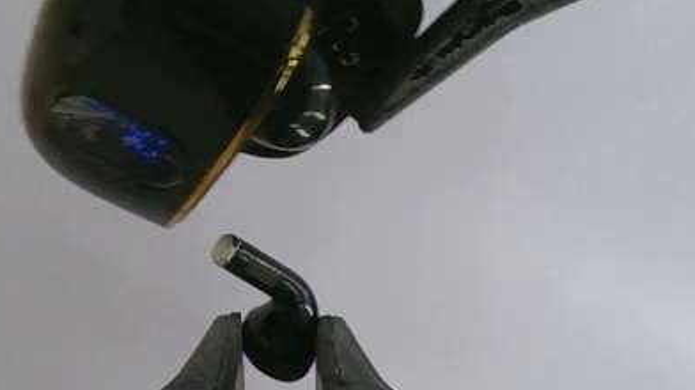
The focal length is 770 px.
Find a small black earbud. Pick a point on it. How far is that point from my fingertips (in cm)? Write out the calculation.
Where the fingertips would meet: at (283, 334), depth: about 14.9 cm
Small black earbud: at (279, 328), depth: about 14.3 cm
Ahead = object depth - fingertip depth = 14.3 - 14.9 = -0.6 cm
Right of the fingertips: about -0.1 cm
Down from the fingertips: about -0.2 cm
Straight-line distance = sqrt(ahead^2 + right^2 + down^2) = sqrt((-0.6)^2 + (-0.1)^2 + (-0.2)^2) = 0.6 cm
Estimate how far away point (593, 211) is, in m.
0.633
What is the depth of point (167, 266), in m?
0.560
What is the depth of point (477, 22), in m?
0.112
